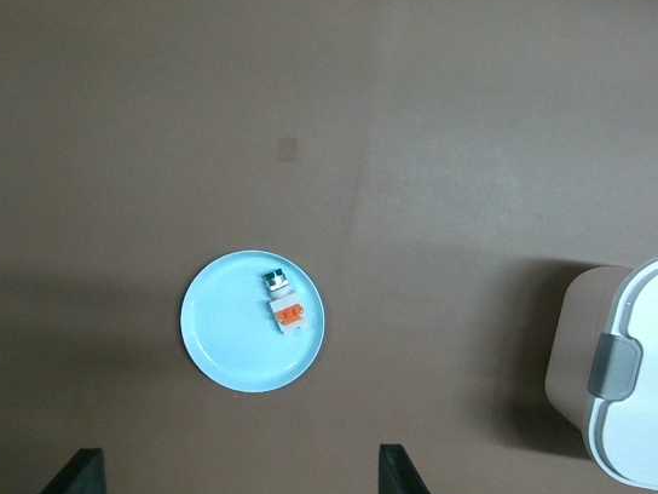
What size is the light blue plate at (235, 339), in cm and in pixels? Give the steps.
Real size ≈ 18.4 cm
Edges: (180, 321), (323, 321)
Size in pixels = 323 - 180 = 143 px
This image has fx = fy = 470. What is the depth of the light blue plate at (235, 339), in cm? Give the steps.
Depth = focal length × real size / size in pixels = 470 × 18.4 / 143 = 60.5 cm
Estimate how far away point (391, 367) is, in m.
0.62
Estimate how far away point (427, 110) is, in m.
0.58
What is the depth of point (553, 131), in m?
0.57
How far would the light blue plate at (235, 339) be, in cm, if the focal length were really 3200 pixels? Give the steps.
Depth = focal length × real size / size in pixels = 3200 × 18.4 / 143 = 411.7 cm
